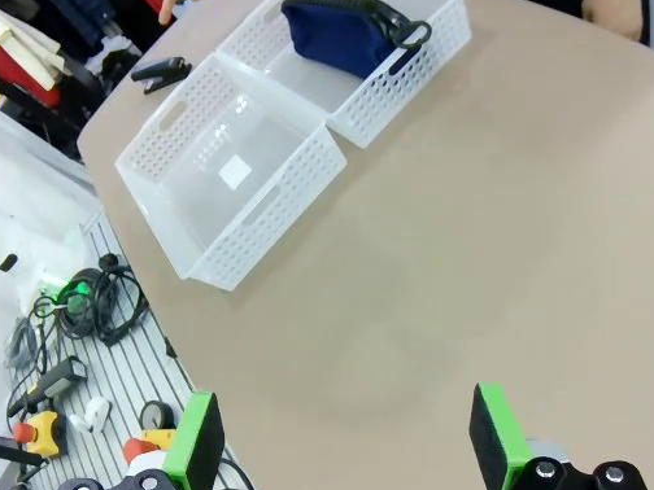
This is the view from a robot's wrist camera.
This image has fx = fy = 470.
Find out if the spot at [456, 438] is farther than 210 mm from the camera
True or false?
true
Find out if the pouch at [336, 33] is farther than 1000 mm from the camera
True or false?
false
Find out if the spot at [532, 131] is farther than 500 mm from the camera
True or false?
false
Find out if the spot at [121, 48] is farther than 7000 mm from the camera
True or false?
false
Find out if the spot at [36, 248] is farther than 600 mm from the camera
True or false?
true
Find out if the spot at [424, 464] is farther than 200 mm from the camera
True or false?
true
